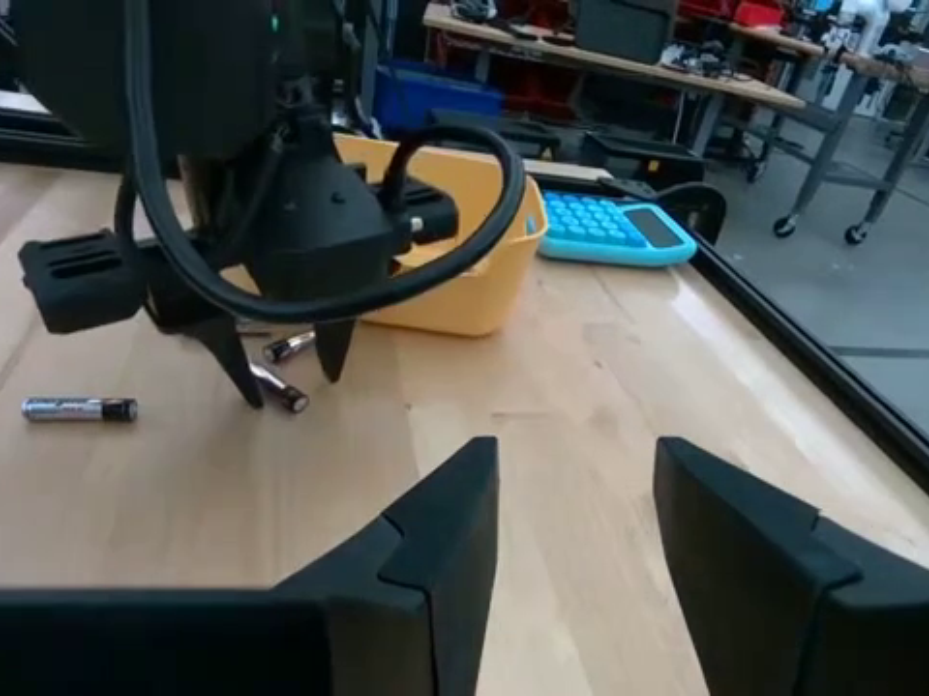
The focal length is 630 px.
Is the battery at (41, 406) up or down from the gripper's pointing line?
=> down
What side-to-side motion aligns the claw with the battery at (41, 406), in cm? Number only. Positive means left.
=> 22.8
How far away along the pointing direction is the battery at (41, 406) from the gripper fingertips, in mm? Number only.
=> 157
